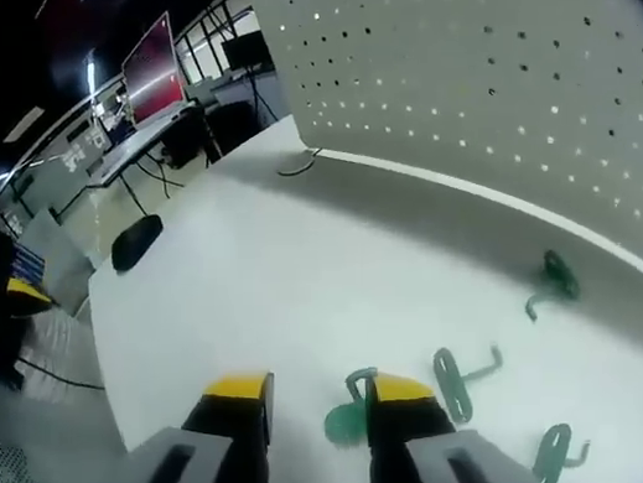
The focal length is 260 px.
Comparing the red screen at pixel <151, 71> with the white perforated mounting plate at pixel <486, 71>, the object at greater depth is the red screen.
Relative to the camera, the spot at <240, 187> sits at a depth of 342 millimetres.
The camera sees the spot at <343, 400> at a depth of 131 millimetres.
Measured from the camera, the farther of the spot at <368, 192> and the spot at <384, 279> is the spot at <368, 192>.
Comparing the spot at <242, 88> with the spot at <400, 57>, the object at greater depth is the spot at <242, 88>.
Measured from the camera, the spot at <146, 426> is 133 millimetres away.
